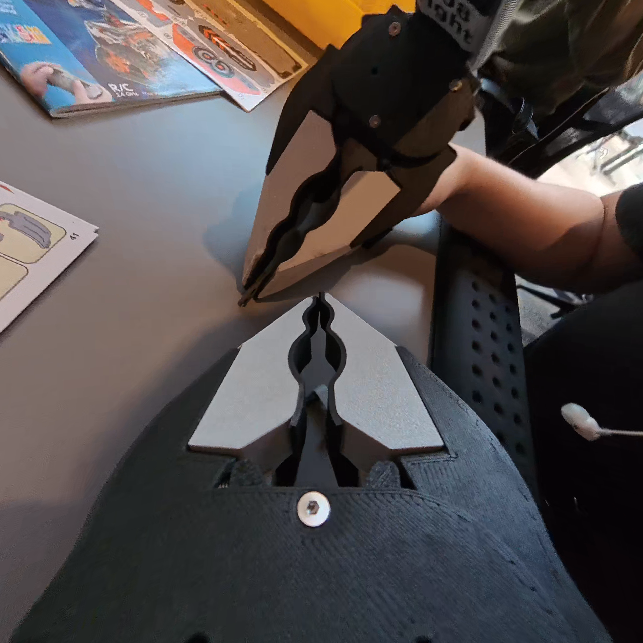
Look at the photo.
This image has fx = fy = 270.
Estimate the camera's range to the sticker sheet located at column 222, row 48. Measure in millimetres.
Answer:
Looks like 237 millimetres.
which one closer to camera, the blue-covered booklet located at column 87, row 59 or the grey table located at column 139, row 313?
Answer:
Going with the grey table.
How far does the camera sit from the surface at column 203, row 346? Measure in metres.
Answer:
Maybe 0.148 metres.
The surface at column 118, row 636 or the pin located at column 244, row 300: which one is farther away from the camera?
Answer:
It's the pin located at column 244, row 300.
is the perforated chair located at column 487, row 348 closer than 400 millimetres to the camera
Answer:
yep
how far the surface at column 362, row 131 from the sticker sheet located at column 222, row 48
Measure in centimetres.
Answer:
~19.7 centimetres
